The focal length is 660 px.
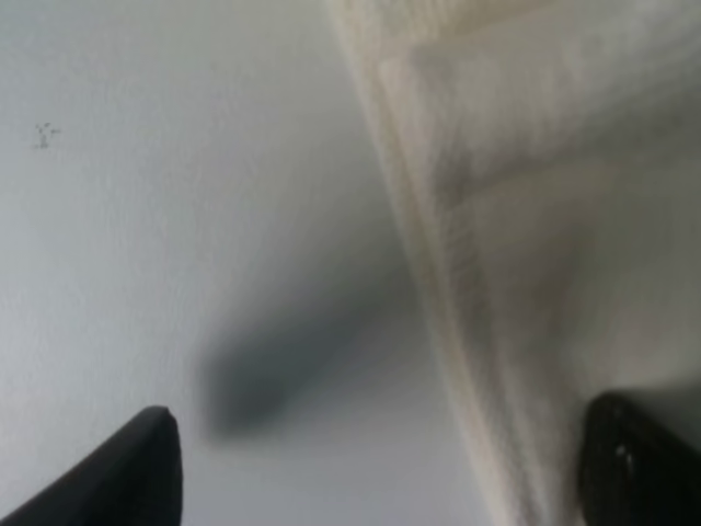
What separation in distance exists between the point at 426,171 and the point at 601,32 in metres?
0.031

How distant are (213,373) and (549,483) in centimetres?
6.5

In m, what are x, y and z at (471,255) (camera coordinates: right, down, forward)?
(0.020, -0.001, 0.109)

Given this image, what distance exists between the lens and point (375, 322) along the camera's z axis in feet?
0.382

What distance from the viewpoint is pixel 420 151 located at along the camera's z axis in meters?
0.103

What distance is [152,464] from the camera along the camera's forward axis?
97 mm

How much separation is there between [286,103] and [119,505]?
0.061 metres

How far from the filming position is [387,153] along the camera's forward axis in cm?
10.5

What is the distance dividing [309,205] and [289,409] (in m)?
0.040

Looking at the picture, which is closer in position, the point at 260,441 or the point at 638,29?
the point at 638,29

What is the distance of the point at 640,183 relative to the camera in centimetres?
10.4

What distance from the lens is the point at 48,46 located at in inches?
3.98

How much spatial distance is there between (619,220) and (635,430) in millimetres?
32

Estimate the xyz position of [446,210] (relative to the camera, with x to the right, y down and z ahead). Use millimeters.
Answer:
(16, -8, 106)

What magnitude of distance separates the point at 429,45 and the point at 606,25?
2.5cm

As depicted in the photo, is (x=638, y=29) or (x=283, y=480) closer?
(x=638, y=29)

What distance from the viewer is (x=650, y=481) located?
0.090 m

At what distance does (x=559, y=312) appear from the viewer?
11.2 centimetres

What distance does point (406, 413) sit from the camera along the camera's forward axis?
123 millimetres

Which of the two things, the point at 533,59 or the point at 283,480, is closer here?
the point at 533,59

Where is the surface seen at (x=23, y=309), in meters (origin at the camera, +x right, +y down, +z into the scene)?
(-0.057, 0.009, 0.118)
